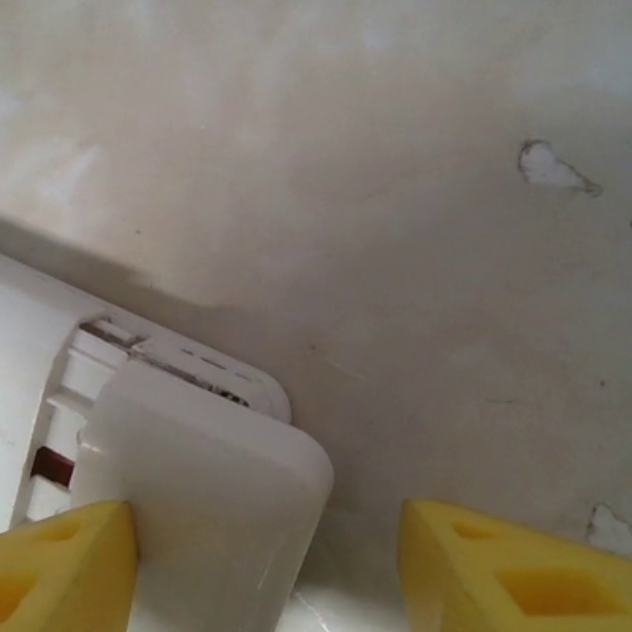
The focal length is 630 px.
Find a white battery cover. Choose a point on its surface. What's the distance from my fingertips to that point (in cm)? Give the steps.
Where the fingertips would meet: at (269, 530), depth ≈ 9.3 cm
White battery cover: at (209, 510), depth ≈ 8.7 cm
Ahead = object depth − fingertip depth = 8.7 − 9.3 = -0.6 cm
Right of the fingertips ≈ -0.8 cm
Down from the fingertips ≈ -0.5 cm
Straight-line distance = √(ahead² + right² + down²) = √((-0.6)² + (-0.8)² + (-0.5)²) = 1.1 cm
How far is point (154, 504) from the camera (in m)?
0.089
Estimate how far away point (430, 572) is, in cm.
7.9
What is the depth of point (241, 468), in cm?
8.7
